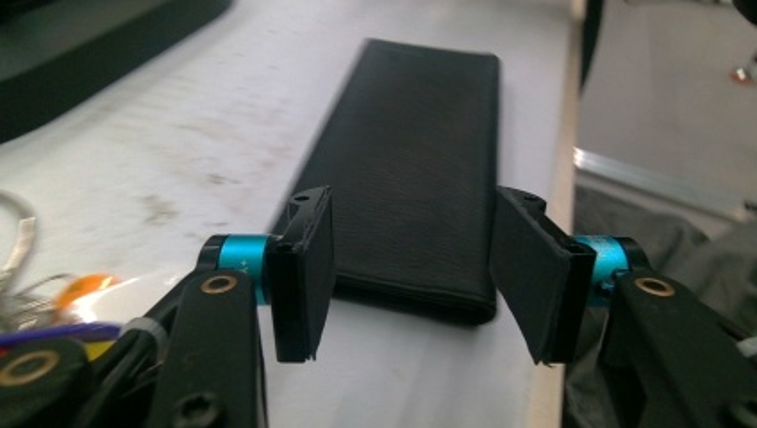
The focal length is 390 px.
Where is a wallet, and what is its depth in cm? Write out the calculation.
Position in the image: (402, 157)
Endpoints: (297, 179), (495, 183)
Size in the image = √((495 - 297)² + (183 - 179)²) = 198 px
True size ≈ 9.7 cm
Distance from the camera = focal length · true size / size in the image = 390 · 9.7 / 198 = 19.1 cm
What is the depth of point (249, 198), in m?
0.19
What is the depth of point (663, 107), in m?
1.37
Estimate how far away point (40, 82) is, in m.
0.21
